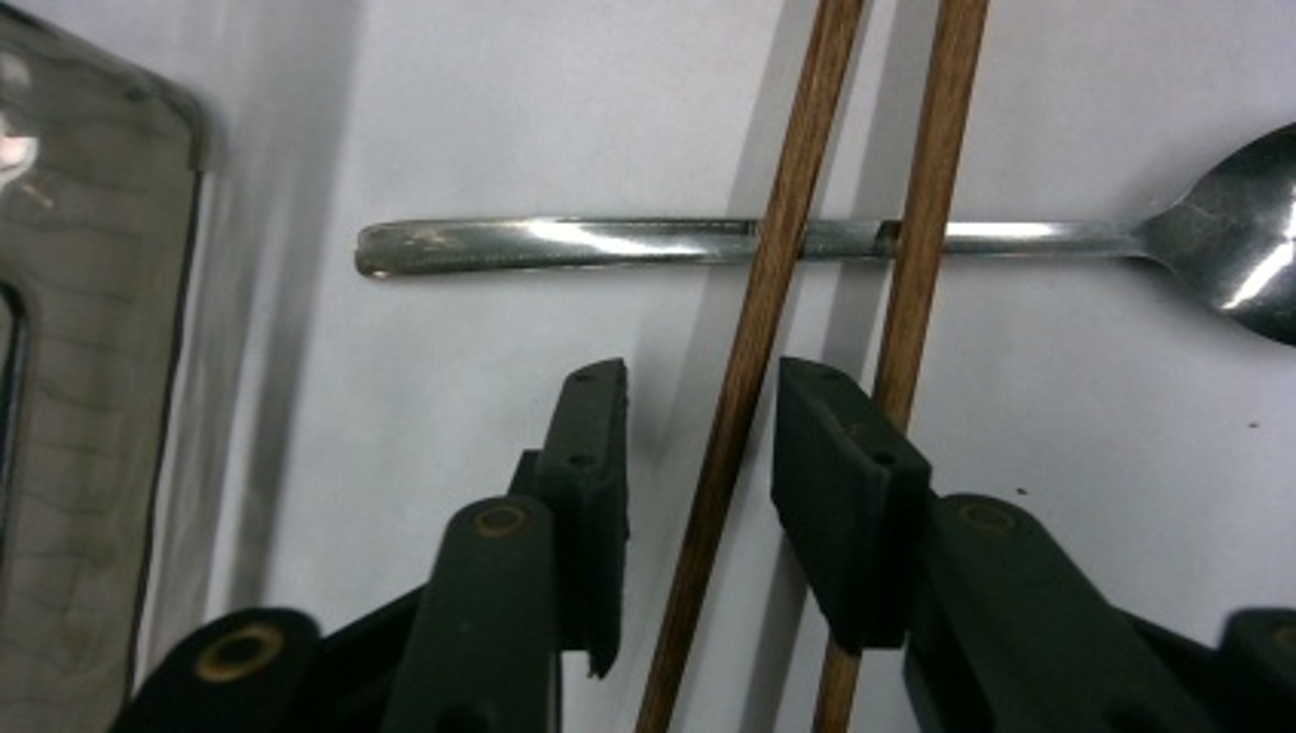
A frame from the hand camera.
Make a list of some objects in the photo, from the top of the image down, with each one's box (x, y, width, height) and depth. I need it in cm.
brown wooden chopstick: [636, 0, 226, 733], 11.4 cm
brown wooden chopstick: [813, 0, 174, 733], 10.3 cm
silver metal spoon: [355, 125, 941, 220], 10.2 cm

